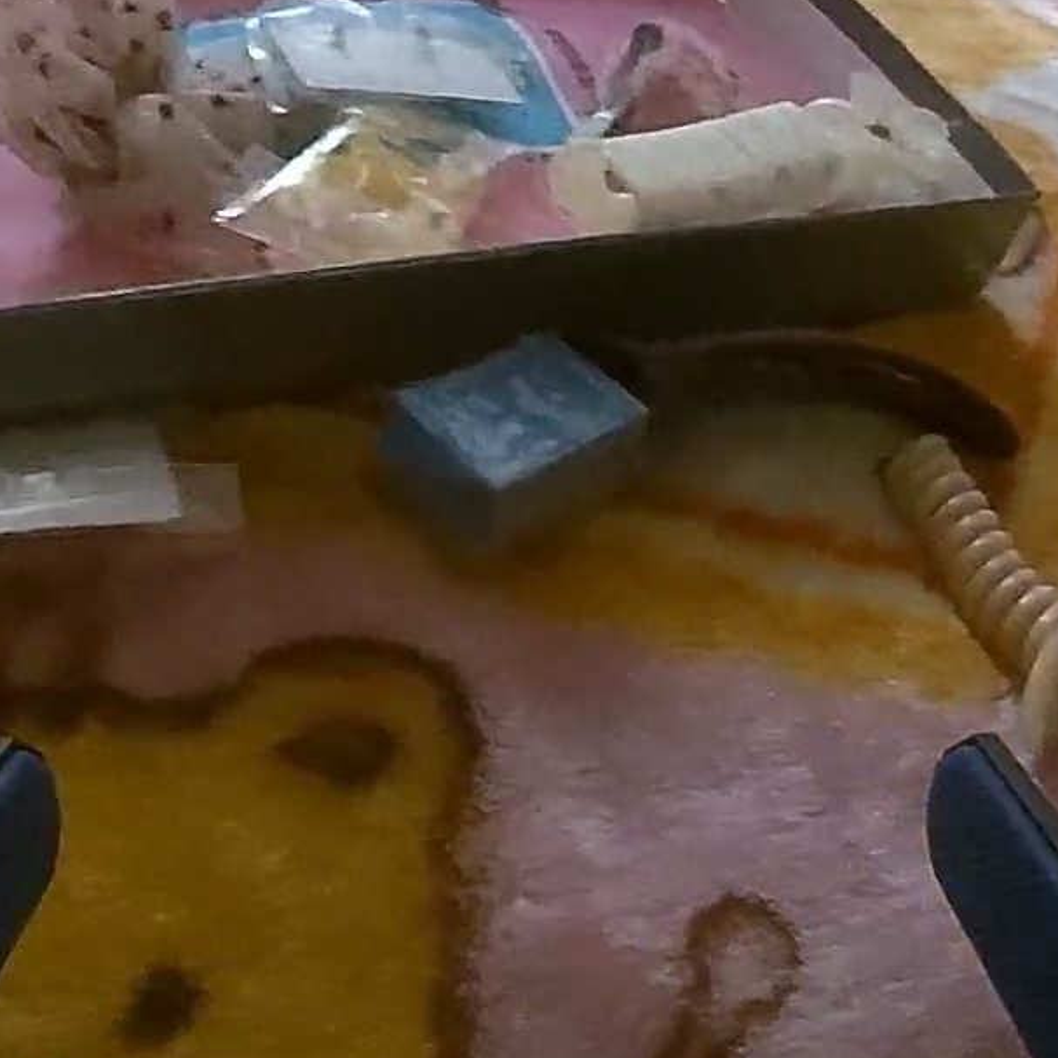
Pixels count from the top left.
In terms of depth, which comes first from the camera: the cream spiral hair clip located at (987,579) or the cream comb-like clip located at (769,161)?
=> cream spiral hair clip
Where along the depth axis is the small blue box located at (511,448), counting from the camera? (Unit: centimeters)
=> 18.8
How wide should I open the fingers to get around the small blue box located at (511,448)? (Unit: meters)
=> 0.034
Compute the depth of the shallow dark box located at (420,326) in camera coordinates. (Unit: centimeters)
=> 21.2
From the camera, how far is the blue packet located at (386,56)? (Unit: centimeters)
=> 27.3
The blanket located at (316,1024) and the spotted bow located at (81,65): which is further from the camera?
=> spotted bow
